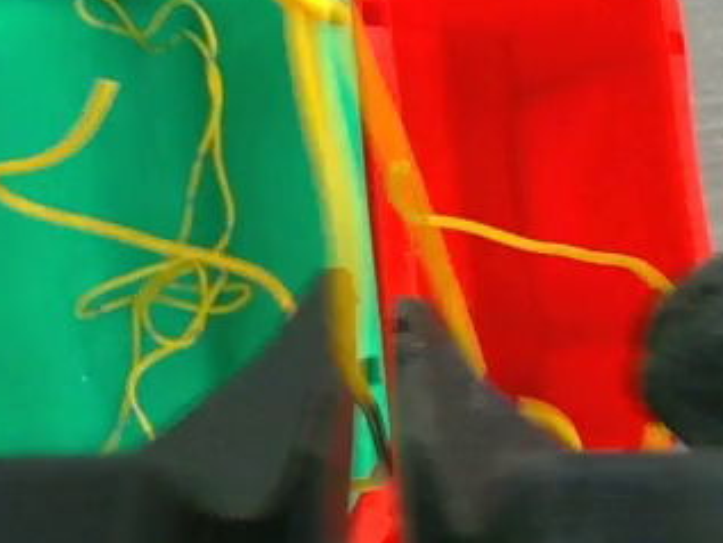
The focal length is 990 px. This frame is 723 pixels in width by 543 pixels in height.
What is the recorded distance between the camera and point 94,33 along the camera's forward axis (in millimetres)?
286

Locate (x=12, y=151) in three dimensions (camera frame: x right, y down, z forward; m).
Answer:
(-0.097, -0.034, 0.274)

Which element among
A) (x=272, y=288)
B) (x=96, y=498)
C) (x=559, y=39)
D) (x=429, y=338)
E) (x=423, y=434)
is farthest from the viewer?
(x=559, y=39)

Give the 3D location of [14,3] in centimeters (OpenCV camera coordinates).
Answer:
(-9.8, -7.6, 27.6)

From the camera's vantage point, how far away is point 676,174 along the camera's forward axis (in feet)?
0.982

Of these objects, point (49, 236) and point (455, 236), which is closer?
point (49, 236)

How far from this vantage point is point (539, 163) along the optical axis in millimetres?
352

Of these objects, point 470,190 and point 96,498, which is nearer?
point 96,498

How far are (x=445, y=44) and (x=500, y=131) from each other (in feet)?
0.124

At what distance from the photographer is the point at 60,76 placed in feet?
0.923

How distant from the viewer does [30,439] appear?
0.888 ft

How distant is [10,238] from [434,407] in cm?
20.7

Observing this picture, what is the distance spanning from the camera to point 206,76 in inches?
11.57

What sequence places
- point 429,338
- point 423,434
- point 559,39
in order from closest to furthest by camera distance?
point 423,434, point 429,338, point 559,39

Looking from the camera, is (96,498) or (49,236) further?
(49,236)

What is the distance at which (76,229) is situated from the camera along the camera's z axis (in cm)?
28.1

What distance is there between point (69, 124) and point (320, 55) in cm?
8.4

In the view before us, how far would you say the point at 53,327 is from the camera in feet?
0.906

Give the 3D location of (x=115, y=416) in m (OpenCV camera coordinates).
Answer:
(-0.069, 0.040, 0.282)

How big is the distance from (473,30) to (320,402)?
274 mm

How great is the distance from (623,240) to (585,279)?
0.074 feet

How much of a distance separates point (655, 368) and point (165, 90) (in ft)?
0.771

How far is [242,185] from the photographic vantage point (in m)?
0.277
